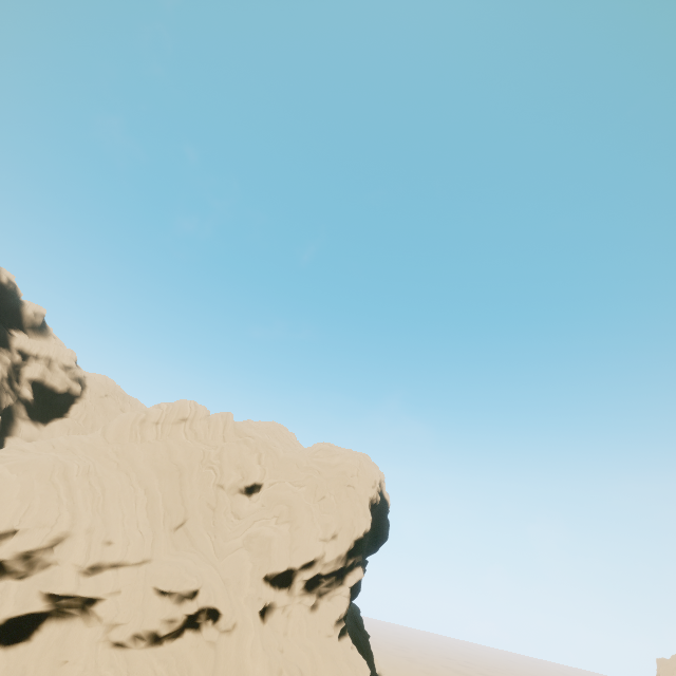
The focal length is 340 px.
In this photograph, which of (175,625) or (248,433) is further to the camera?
(248,433)

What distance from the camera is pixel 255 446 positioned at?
4050 cm

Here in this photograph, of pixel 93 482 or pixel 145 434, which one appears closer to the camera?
pixel 93 482

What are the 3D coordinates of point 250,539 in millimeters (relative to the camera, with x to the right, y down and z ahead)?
(-7912, 18269, 30688)

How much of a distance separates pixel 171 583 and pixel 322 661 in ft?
44.6

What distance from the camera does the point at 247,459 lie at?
3900 centimetres

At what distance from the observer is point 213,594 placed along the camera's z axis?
86.6 feet

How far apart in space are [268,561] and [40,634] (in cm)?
1558

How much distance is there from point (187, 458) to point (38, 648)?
17.1 meters

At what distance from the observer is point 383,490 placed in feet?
148

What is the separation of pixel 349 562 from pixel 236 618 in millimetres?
10872

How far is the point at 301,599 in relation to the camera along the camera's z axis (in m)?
29.7

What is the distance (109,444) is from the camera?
121ft

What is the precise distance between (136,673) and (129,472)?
1545cm

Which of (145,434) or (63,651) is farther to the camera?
(145,434)

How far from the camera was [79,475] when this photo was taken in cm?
2931

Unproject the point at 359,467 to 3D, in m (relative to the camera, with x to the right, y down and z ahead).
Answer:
(2.57, 15.34, 40.06)

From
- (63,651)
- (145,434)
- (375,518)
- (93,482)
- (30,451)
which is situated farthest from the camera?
(375,518)

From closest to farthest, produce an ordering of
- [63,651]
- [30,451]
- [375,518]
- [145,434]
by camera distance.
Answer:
[63,651] < [30,451] < [145,434] < [375,518]

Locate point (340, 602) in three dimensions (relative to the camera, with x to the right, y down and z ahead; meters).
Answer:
(0.24, 24.11, 30.80)

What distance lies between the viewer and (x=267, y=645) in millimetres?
26094

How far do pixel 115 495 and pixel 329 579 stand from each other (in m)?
20.6

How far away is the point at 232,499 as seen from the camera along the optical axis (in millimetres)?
36312
